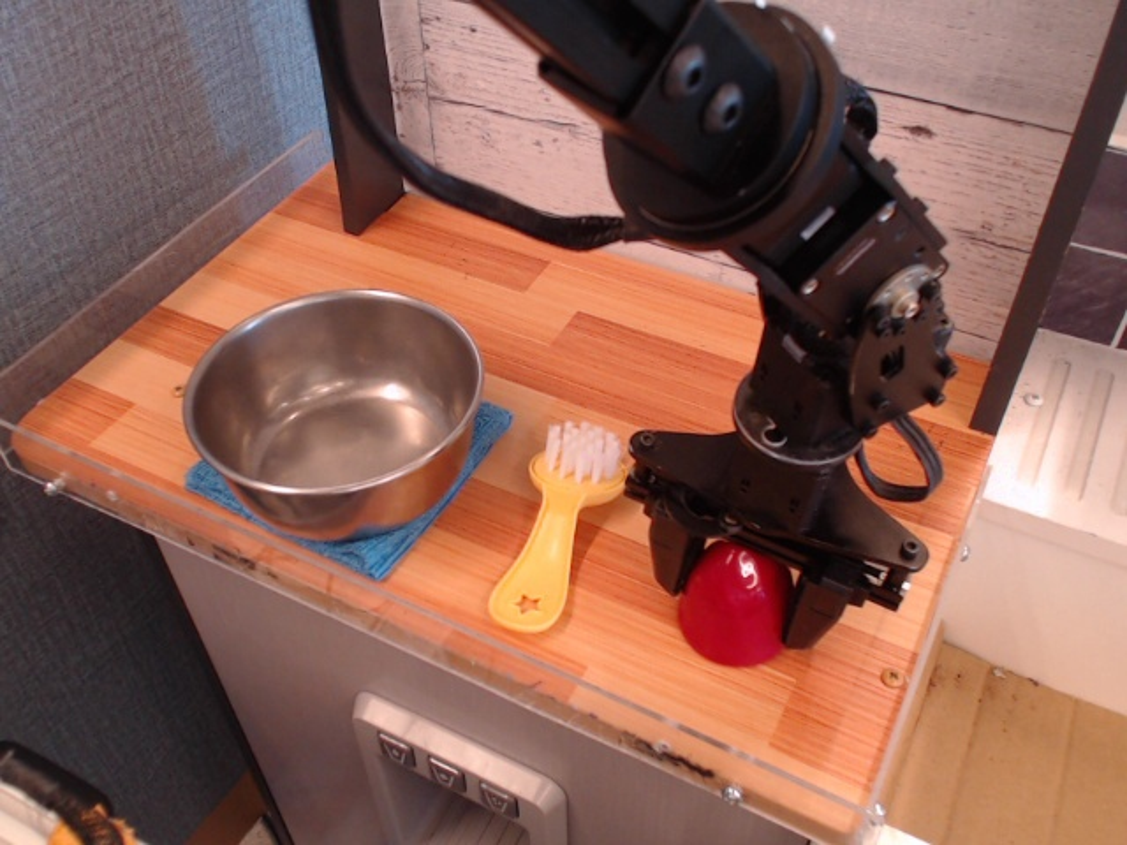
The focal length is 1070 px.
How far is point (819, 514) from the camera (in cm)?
34.9
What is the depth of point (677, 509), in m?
0.366
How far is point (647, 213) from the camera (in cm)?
21.0
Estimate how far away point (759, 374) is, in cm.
31.1
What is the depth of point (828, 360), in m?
0.285
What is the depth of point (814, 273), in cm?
23.5
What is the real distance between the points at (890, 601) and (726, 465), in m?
0.070
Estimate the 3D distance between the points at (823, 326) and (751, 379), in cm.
7.3
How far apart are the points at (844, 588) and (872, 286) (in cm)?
13.5
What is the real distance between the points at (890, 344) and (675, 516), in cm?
12.1
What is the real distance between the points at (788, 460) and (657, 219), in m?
0.116
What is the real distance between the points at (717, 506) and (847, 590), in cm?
5.2
